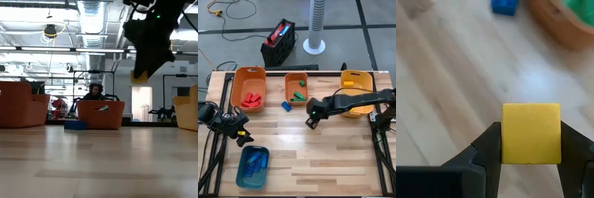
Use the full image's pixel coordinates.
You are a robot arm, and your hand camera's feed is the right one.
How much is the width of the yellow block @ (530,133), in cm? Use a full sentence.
Measured across, the yellow block @ (530,133) comes to 2.9 centimetres.
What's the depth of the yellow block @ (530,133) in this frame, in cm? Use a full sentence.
The yellow block @ (530,133) has a depth from the camera of 8.8 centimetres.
